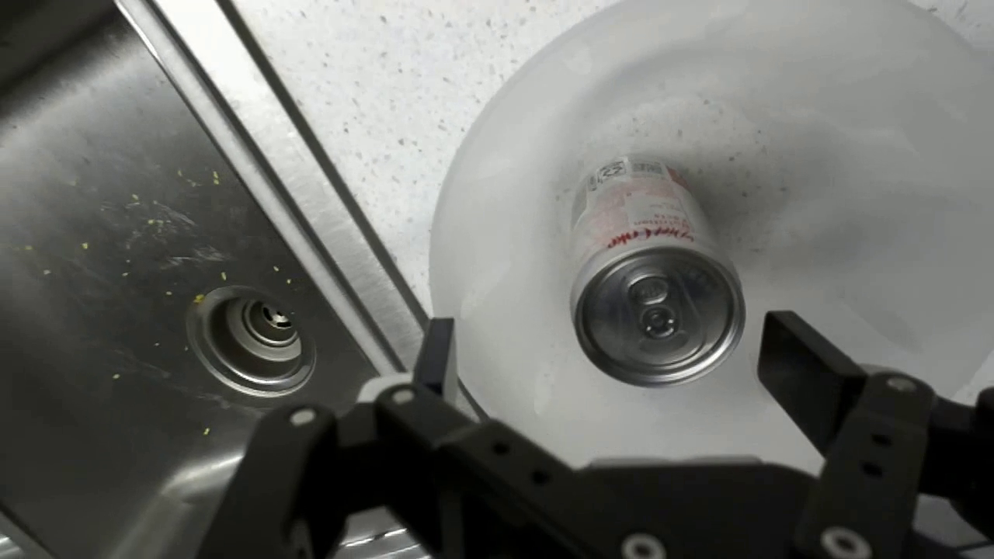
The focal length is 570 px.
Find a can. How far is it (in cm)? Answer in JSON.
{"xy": [657, 303], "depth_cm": 17.9}
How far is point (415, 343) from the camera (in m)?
0.321
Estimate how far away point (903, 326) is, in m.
0.292
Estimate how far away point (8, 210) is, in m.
0.413
